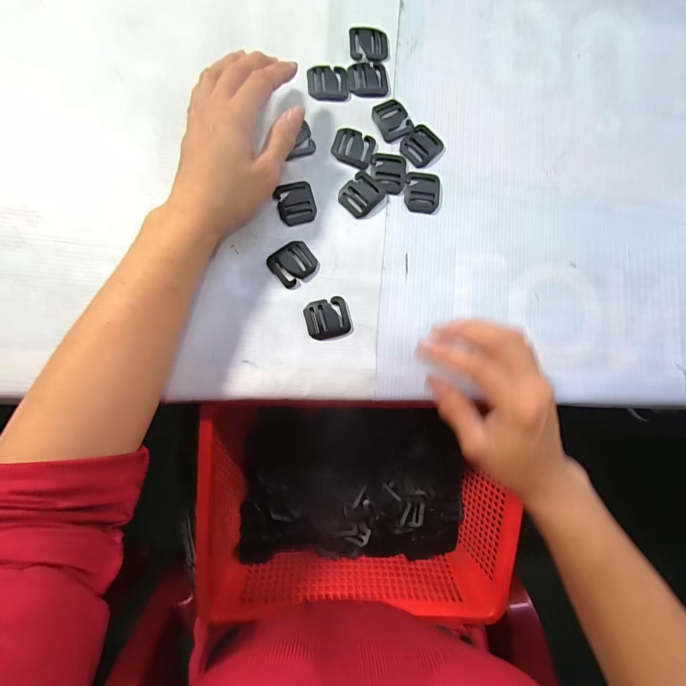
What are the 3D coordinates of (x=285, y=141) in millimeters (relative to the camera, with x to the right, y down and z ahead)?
(-42, -149, 267)

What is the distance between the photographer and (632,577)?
0.239m

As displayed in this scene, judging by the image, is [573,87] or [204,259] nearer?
[204,259]

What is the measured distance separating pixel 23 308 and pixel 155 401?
12.6 centimetres

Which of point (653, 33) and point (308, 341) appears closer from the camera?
point (308, 341)

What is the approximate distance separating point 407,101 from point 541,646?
0.590 m

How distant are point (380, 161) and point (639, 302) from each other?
267 mm

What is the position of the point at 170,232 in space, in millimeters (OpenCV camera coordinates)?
(-114, -73, 238)

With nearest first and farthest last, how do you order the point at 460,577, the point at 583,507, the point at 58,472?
the point at 58,472 → the point at 583,507 → the point at 460,577

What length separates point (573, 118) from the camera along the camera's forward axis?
1.129 ft

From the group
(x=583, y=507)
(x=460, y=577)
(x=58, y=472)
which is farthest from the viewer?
(x=460, y=577)

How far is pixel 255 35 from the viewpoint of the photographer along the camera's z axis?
12.30 inches

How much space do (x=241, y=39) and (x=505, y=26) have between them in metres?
0.250

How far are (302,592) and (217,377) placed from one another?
24.5cm

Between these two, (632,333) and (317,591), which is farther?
(317,591)

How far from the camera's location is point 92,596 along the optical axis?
18.9 cm

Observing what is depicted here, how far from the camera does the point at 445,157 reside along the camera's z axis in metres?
0.324

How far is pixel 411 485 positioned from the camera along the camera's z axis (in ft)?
1.343

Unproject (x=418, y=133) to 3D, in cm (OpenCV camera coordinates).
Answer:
(6.7, -18.6, 32.1)

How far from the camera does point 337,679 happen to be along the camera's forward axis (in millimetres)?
184

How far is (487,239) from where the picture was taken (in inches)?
12.57

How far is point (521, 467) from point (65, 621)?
260mm

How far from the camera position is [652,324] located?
32.8 cm
